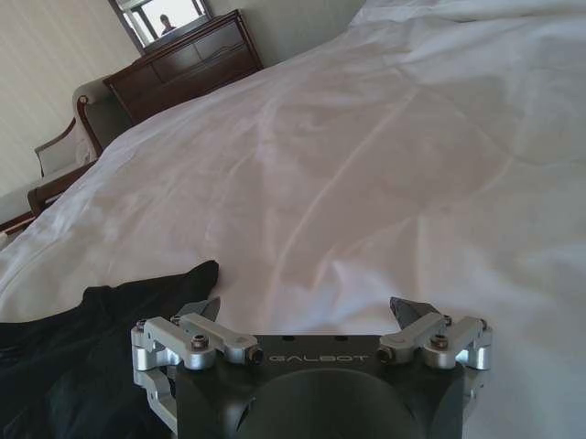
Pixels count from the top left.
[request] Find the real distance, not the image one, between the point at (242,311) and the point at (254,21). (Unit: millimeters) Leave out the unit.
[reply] 3233
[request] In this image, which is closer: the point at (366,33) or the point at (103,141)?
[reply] point at (366,33)
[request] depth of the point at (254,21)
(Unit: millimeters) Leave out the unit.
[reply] 2991
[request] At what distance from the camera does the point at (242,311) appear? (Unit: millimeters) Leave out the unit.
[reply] 292
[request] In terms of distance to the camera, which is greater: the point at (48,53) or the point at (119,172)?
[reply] point at (48,53)
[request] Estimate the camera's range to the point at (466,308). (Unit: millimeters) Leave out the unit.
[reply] 196
